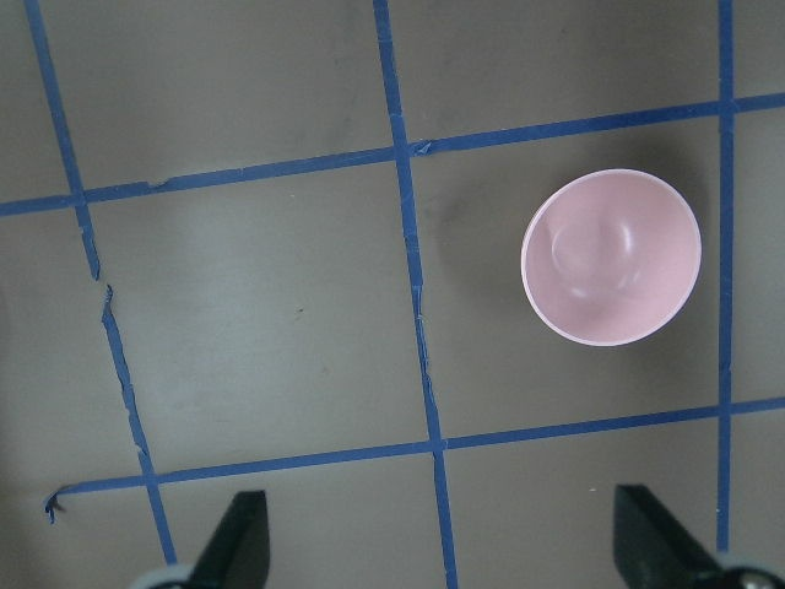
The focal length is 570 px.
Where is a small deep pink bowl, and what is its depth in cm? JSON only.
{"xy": [611, 246], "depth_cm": 42.9}
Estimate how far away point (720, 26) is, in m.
0.40
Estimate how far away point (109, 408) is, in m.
0.47
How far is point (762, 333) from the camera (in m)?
0.45
